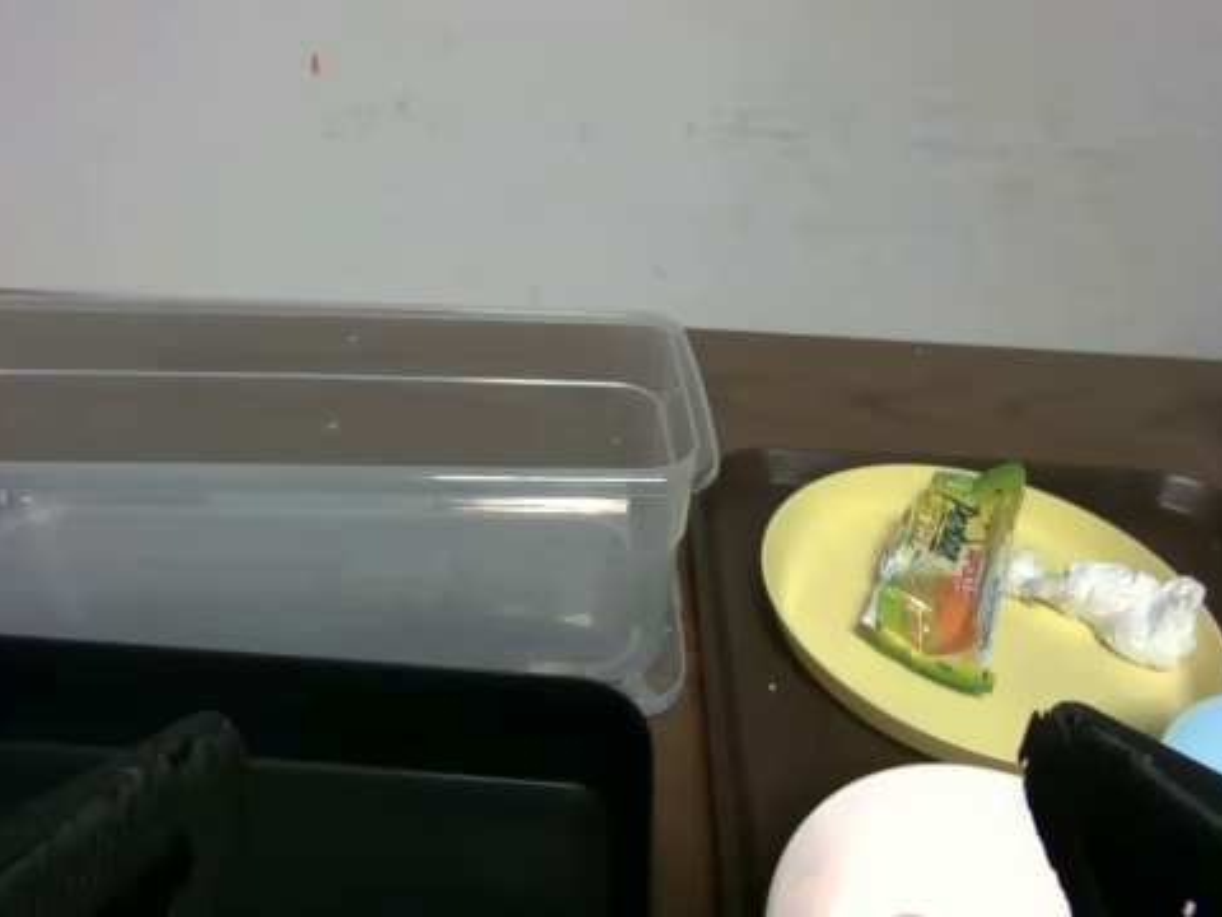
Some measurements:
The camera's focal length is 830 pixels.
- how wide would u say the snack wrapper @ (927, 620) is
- about 2.0 inches
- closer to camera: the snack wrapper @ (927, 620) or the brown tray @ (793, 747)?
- the brown tray
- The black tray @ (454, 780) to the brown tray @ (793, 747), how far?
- about 4.7 inches
